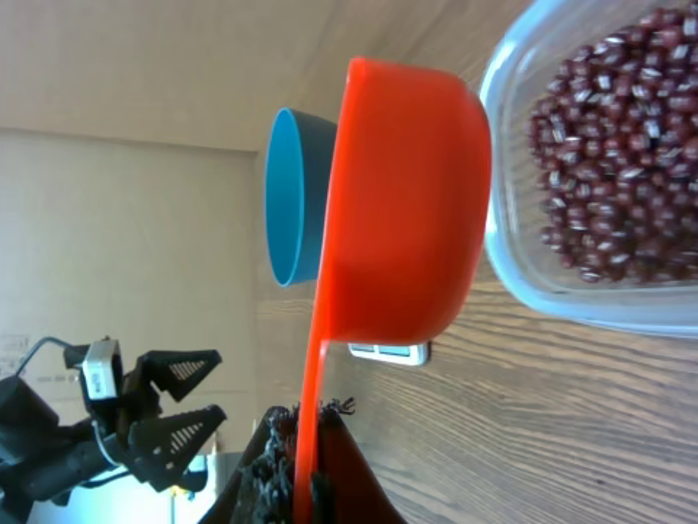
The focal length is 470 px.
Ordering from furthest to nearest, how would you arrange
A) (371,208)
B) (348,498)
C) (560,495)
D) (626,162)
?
(560,495) > (626,162) > (371,208) > (348,498)

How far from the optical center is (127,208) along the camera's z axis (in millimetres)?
1078

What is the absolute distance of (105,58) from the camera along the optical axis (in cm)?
72.9

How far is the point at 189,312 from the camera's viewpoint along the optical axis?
1.12m

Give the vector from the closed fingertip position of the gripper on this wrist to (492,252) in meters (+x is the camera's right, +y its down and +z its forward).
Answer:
(0.066, -0.038, 0.104)

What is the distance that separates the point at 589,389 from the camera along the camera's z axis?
245mm

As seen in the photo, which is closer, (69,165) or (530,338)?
(530,338)

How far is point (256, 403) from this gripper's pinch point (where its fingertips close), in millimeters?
1147

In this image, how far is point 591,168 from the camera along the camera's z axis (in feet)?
0.61

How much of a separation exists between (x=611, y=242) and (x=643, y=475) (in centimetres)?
11.6

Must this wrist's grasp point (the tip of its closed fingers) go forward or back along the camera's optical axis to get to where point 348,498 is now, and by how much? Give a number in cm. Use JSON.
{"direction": "back", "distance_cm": 3.5}

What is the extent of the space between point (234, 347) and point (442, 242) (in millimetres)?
1126

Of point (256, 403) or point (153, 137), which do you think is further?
point (256, 403)

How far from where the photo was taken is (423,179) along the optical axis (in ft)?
0.30

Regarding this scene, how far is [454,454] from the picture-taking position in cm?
35.8

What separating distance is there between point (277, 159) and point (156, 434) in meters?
0.29

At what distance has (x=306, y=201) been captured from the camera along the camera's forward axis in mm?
368

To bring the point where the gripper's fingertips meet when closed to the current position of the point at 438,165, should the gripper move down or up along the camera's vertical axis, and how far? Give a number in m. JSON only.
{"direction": "up", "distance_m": 0.053}

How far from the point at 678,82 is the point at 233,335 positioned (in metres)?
1.10

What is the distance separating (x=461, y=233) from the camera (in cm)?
9.6

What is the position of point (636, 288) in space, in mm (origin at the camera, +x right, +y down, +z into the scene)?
(100, 9, 172)

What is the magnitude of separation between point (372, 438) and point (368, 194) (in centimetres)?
46.0

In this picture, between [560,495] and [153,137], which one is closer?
[560,495]

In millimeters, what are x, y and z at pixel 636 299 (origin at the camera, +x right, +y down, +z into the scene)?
(83, 11, 142)

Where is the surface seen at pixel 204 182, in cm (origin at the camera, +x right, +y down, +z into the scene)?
(-36.2, -19.8, 115.2)

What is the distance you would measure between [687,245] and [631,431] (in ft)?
0.36

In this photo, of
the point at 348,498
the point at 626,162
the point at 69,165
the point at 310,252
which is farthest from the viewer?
the point at 69,165
